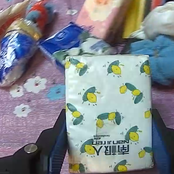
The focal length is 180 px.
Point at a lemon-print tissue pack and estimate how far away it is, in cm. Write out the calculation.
Pixel: (109, 112)
Opposite edges: (66, 115), (151, 111)
Apparent size = √((151 − 66)² + (115 − 111)²) = 85 px
Actual size ≈ 5.0 cm
Distance from the camera = focal length × actual size ÷ apparent size = 180 × 5.0 ÷ 85 = 10.6 cm
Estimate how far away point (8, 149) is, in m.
0.138
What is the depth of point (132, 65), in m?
0.107
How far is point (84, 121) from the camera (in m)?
0.097
